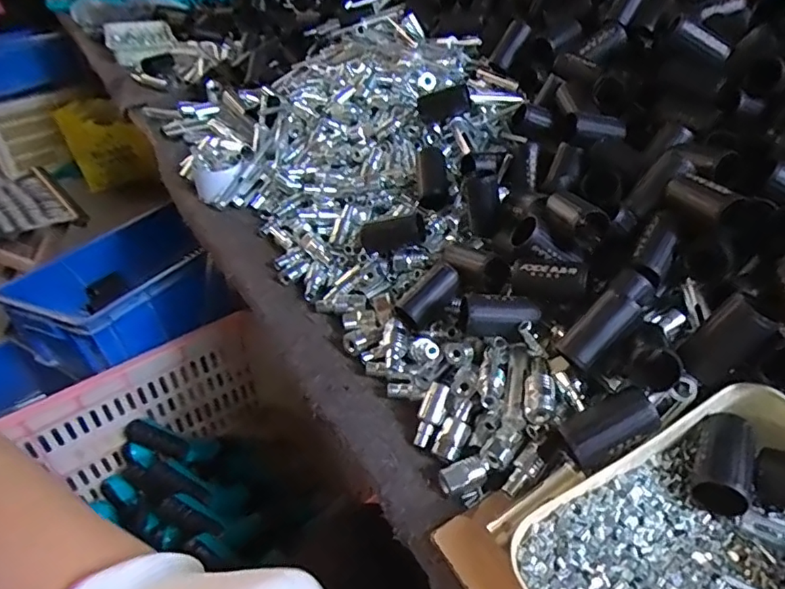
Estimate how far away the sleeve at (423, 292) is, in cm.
49.0
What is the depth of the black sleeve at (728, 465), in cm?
35.5
